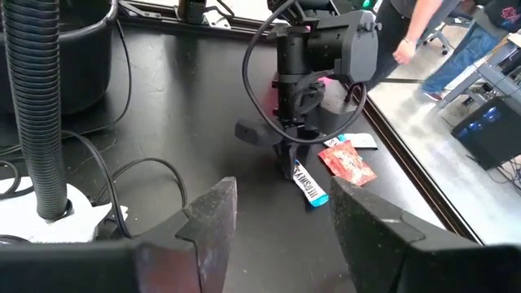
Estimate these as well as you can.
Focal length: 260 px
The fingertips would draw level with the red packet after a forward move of 33.6 cm.
